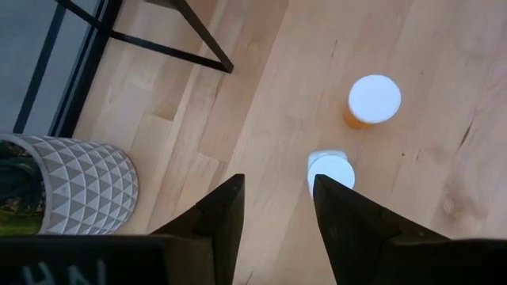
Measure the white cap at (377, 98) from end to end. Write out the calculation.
True size ≈ 4.6 cm
Edge pixels: (348, 98), (401, 98)
Size in pixels = 401 − 348 = 53 px
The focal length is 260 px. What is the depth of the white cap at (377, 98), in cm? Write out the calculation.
Distance = focal length × true size / size in pixels = 260 × 4.6 / 53 = 22.6 cm
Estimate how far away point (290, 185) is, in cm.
30.0
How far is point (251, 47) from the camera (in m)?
0.330
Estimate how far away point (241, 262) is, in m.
0.295
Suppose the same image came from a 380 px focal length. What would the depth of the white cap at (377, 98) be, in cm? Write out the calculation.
Distance = focal length × true size / size in pixels = 380 × 4.6 / 53 = 33.0 cm
